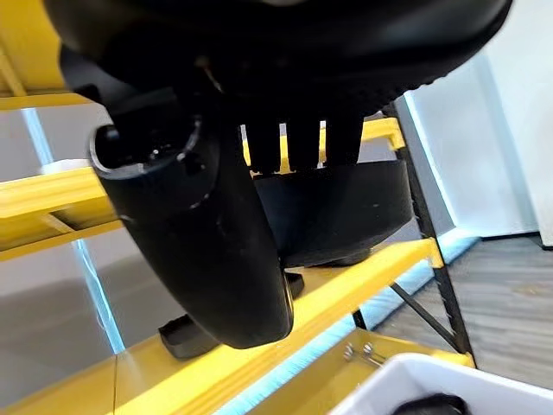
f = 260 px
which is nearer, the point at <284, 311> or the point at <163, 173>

Of the point at <284, 311> and the point at <163, 173>, nearest the camera position is the point at <163, 173>.

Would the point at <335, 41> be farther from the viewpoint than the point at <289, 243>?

no

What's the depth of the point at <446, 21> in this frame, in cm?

Relative to the camera, the point at <446, 21> sits at a depth of 4.5 cm.

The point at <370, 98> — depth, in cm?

The z-distance from the camera to the point at <370, 98> is 6.4 cm.

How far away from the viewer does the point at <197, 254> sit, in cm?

Relative to the camera, the point at <197, 254> sits at a depth of 6.2 cm.

